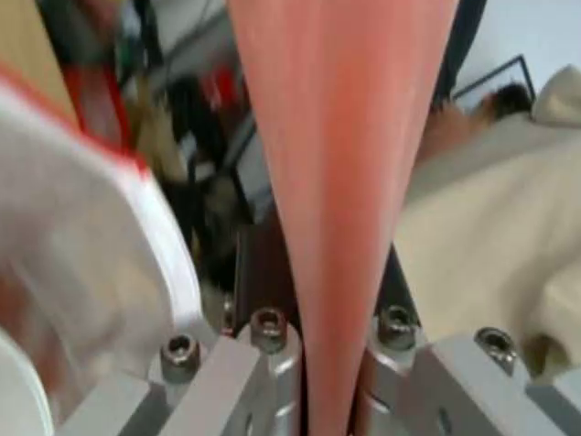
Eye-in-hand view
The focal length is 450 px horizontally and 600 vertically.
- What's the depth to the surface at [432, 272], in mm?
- It's 688 millimetres away.
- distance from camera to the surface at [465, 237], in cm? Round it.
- 68 centimetres from the camera.
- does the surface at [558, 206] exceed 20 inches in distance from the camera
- Yes.
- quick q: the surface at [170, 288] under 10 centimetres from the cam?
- No.
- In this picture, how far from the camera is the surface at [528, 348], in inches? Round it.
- Around 25 inches.
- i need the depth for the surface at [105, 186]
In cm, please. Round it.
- 31 centimetres or so.
